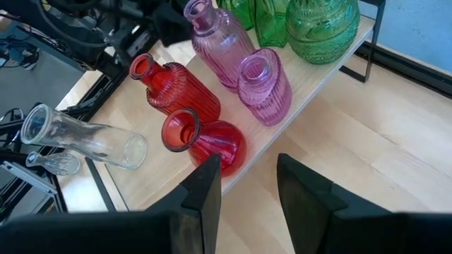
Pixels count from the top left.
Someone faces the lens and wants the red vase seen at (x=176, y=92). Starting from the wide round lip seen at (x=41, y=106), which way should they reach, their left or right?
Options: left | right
left
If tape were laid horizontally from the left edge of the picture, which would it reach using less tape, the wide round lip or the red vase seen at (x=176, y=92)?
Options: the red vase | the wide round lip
the wide round lip
